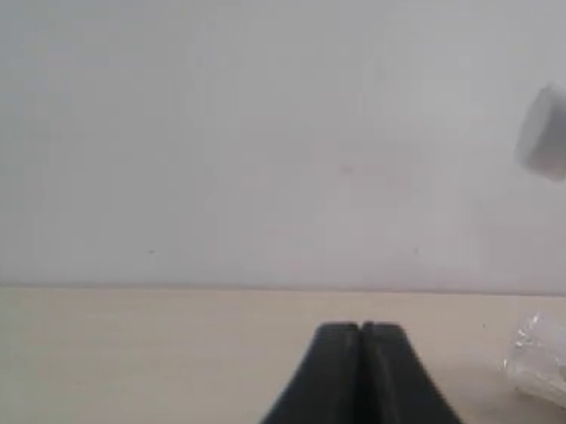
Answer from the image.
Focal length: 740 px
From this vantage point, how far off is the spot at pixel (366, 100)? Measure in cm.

66 cm

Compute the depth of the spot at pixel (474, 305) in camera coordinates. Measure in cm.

71 cm

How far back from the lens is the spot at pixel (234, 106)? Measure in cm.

65 cm

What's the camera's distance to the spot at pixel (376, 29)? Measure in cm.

63 cm

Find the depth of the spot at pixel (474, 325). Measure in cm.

67 cm

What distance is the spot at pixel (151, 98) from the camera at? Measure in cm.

64 cm

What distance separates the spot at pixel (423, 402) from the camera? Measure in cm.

9 cm

